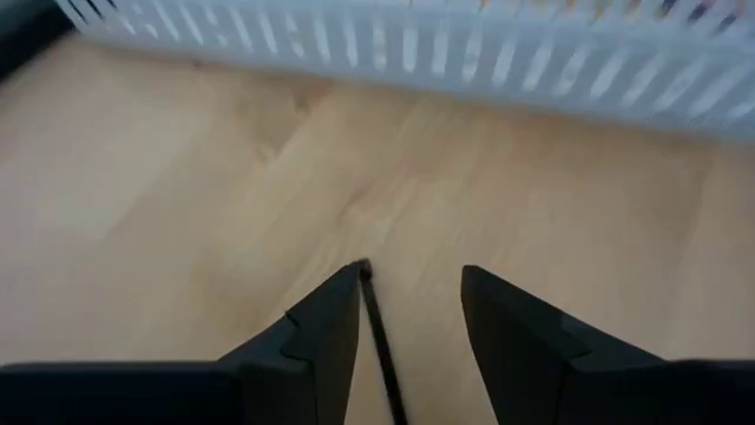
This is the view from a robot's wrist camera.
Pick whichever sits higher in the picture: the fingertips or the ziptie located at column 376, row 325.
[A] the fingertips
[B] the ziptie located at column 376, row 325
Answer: A
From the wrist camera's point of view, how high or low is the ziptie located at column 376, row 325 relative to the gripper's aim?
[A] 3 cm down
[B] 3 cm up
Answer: A
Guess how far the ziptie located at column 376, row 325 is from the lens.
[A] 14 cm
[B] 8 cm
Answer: A
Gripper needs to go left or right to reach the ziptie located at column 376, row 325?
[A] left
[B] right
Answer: A
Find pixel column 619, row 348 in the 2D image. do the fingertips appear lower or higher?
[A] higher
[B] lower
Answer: A
